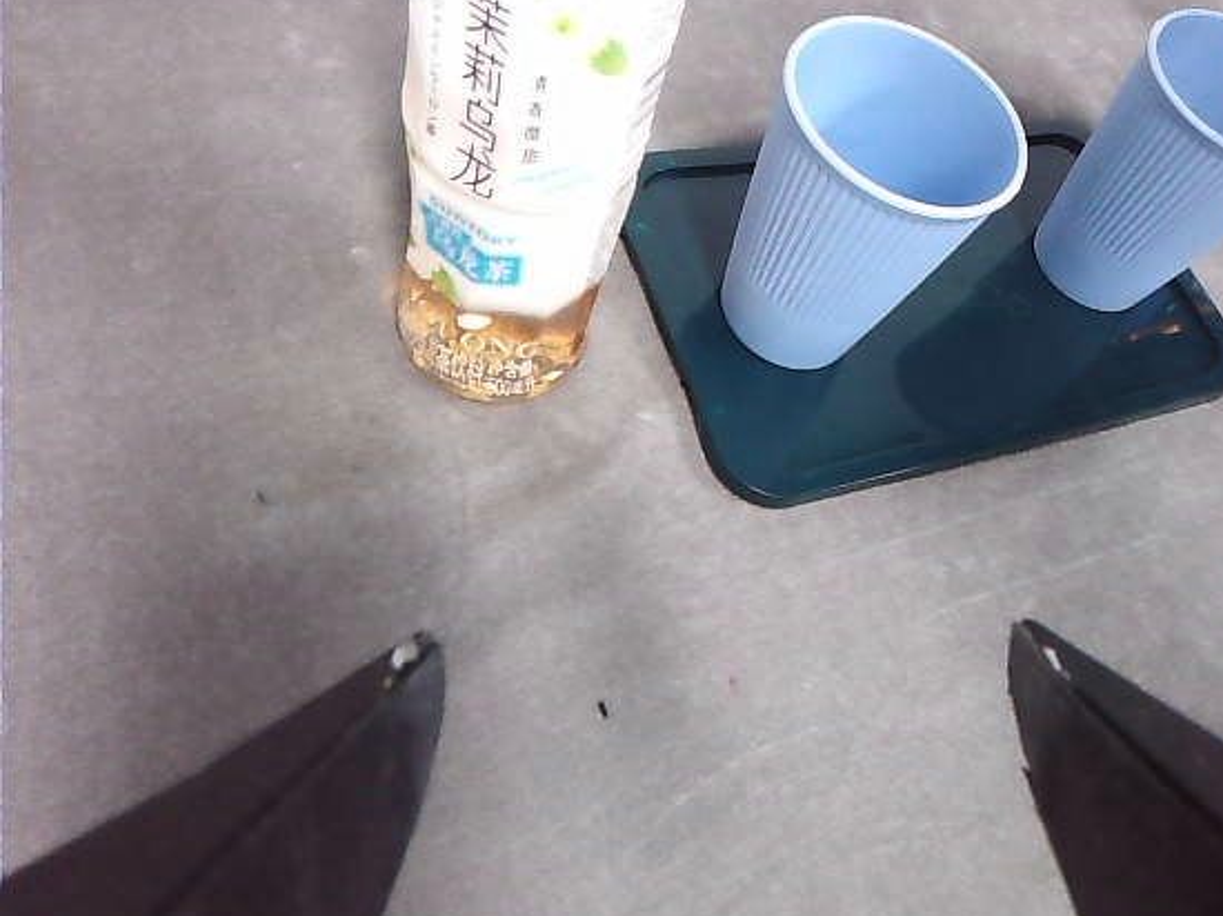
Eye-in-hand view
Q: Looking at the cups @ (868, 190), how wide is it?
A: about 7.4 centimeters
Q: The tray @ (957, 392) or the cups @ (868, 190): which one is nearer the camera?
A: the cups
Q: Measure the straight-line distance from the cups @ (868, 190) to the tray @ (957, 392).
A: about 13.5 centimeters
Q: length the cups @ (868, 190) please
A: about 11.8 centimeters
